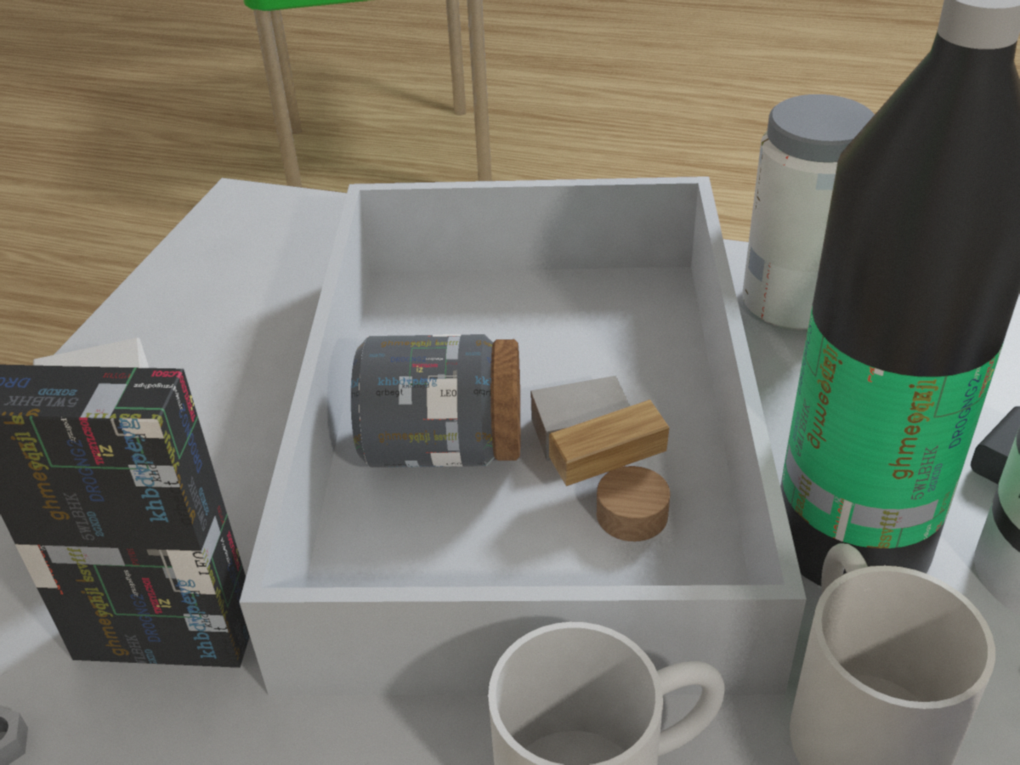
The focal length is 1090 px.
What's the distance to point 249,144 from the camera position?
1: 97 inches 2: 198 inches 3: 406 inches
1
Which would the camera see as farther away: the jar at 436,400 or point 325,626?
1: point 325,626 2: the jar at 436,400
2
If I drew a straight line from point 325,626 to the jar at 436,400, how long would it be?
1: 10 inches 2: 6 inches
2
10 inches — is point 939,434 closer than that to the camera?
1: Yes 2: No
2
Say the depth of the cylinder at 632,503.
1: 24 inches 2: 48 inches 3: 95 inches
1
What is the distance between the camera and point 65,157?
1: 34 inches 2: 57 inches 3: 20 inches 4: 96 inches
4
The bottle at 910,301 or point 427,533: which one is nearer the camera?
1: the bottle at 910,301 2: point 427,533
1
